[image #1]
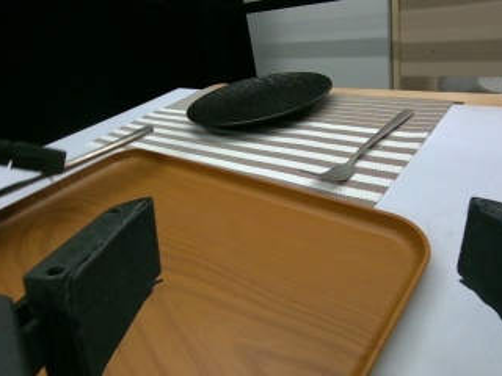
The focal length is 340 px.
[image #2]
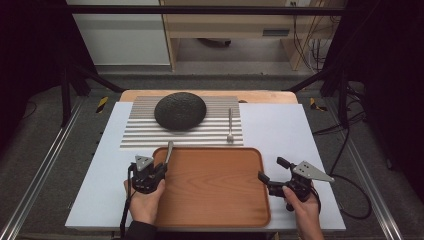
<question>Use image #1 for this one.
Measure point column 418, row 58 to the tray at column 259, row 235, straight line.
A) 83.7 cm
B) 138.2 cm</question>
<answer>B) 138.2 cm</answer>
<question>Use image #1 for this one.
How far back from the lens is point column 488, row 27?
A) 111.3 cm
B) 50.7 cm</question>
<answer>A) 111.3 cm</answer>
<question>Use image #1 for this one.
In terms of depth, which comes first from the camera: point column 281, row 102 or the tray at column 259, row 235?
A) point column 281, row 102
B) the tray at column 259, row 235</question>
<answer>B) the tray at column 259, row 235</answer>
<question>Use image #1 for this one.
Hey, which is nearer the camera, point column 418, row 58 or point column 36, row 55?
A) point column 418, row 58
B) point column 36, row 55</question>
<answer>B) point column 36, row 55</answer>
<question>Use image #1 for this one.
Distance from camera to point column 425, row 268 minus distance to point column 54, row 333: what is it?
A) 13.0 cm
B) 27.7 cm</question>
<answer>A) 13.0 cm</answer>
